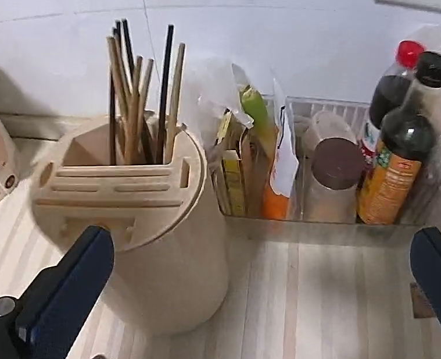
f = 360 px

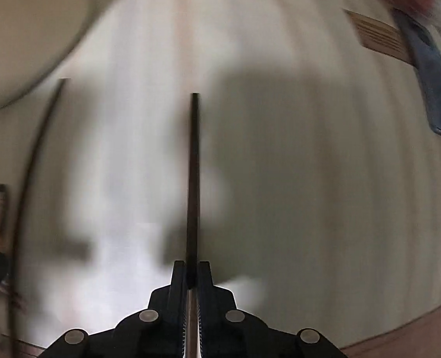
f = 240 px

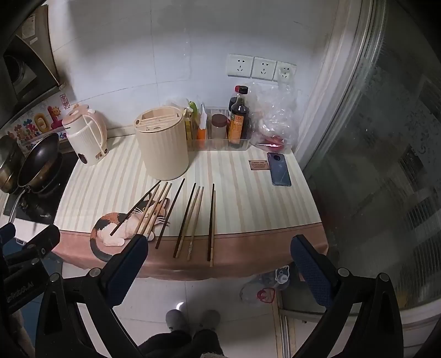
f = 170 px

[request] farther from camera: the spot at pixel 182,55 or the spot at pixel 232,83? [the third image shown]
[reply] The spot at pixel 232,83.
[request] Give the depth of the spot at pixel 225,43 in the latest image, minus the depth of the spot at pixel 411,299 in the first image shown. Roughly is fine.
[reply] 6cm.
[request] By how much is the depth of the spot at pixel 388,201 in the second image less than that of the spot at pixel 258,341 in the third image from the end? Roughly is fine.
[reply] 20cm.
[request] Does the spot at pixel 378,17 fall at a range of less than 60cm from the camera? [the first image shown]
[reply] Yes.
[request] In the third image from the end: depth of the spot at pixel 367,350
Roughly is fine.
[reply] ~32cm.
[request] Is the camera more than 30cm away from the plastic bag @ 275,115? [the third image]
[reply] Yes.
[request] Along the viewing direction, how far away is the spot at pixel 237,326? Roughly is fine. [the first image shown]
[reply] ~36cm.
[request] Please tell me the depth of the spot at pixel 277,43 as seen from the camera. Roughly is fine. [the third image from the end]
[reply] ~44cm.
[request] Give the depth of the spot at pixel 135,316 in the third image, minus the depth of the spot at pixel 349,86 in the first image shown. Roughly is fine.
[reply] 32cm.
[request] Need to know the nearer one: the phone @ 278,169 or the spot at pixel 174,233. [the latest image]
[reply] The spot at pixel 174,233.
